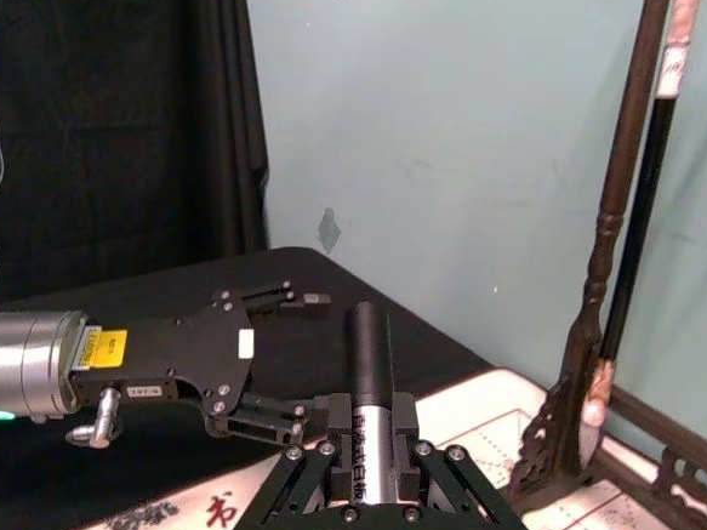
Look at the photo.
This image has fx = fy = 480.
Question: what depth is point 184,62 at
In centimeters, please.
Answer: 83.3

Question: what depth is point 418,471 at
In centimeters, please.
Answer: 14.2

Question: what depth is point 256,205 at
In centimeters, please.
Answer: 92.2

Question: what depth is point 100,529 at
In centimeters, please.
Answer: 31.4

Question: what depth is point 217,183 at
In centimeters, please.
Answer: 88.0

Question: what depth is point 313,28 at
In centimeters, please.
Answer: 68.7

